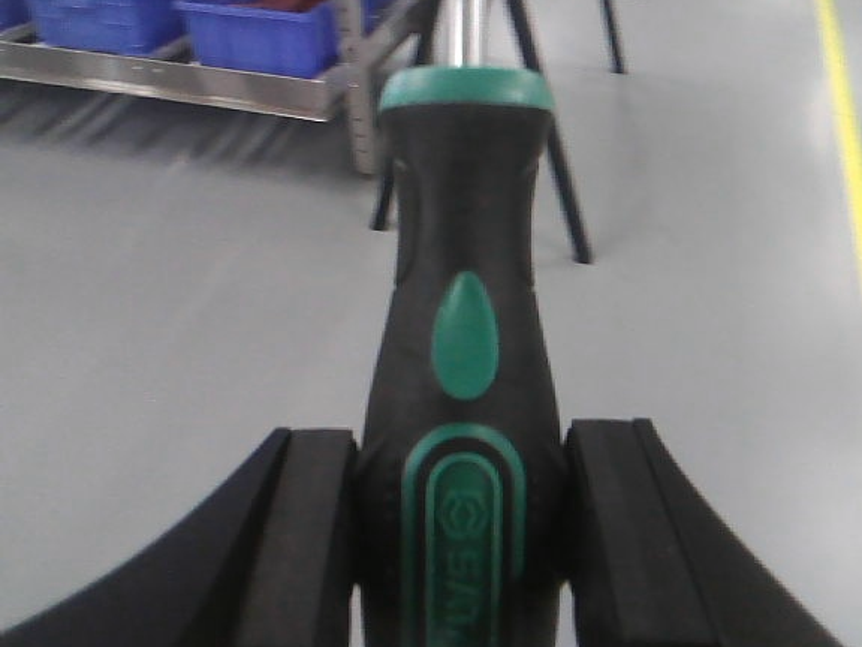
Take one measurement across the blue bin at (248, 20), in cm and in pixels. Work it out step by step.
Real span ≈ 34.8 cm
Edge pixels: (186, 20), (334, 20)
Span in pixels = 334 − 186 = 148 px
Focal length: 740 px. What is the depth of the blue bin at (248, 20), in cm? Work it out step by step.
Distance = focal length × real span ÷ span in pixels = 740 × 34.8 ÷ 148 = 174.0 cm
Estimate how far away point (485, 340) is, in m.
0.105
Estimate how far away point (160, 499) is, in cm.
134.8
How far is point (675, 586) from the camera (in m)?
0.081
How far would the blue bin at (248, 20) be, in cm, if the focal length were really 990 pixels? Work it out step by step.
Distance = focal length × real span ÷ span in pixels = 990 × 34.8 ÷ 148 = 232.8 cm
